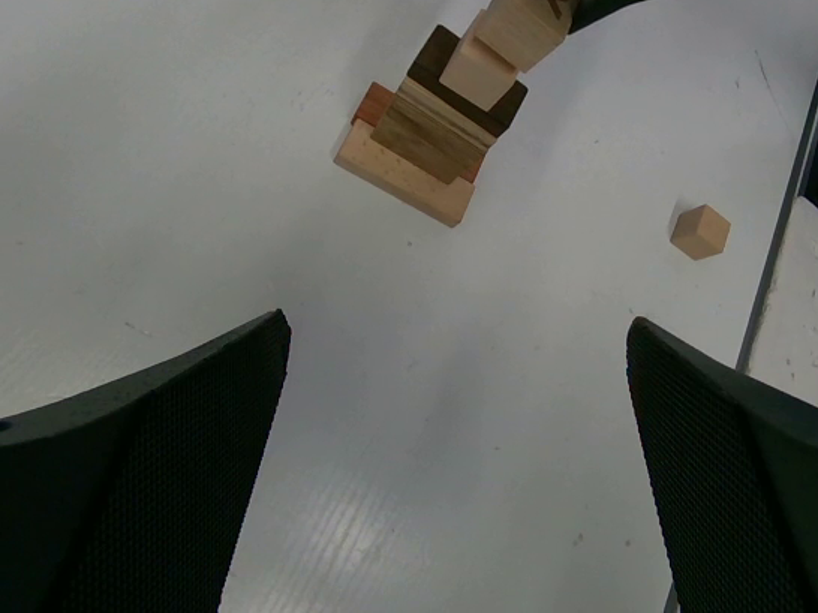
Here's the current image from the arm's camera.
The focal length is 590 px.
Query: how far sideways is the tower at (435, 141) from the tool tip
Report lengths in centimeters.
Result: 2.1 centimeters left.
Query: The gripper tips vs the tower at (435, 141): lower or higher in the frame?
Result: Lower.
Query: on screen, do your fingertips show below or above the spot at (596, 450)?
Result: Above.
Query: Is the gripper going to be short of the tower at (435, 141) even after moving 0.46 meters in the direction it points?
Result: No.
